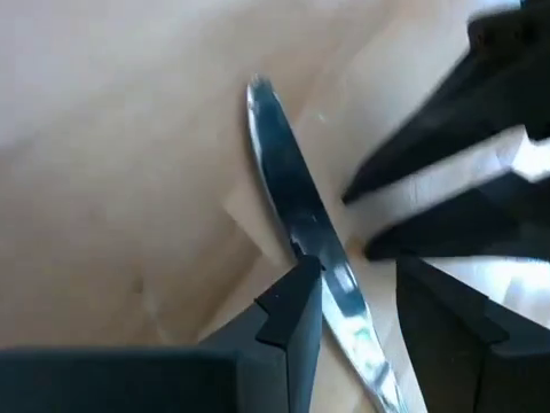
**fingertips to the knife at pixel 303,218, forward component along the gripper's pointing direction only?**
About 0.9 in

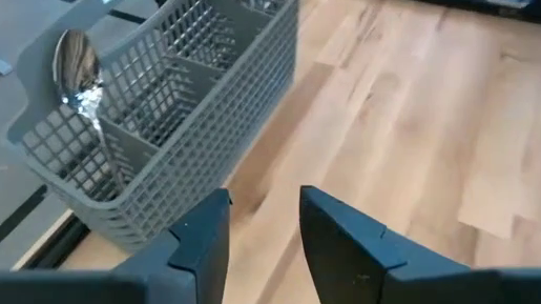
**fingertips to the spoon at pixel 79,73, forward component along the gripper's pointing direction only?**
About 6.7 in

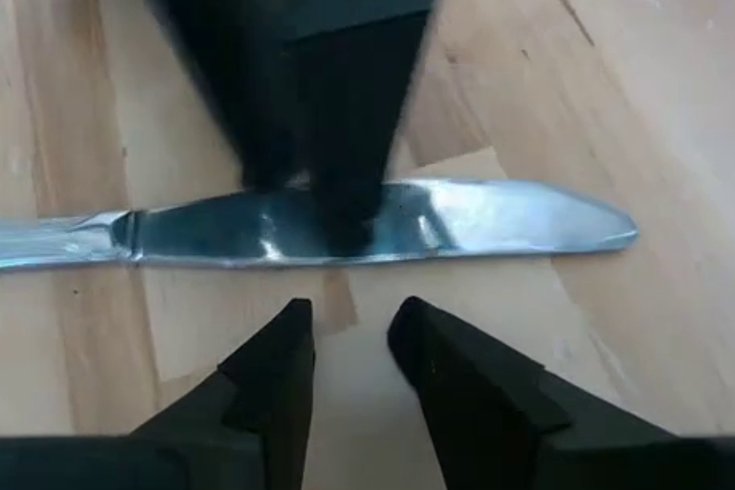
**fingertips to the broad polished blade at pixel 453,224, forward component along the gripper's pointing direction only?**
About 0.3 in

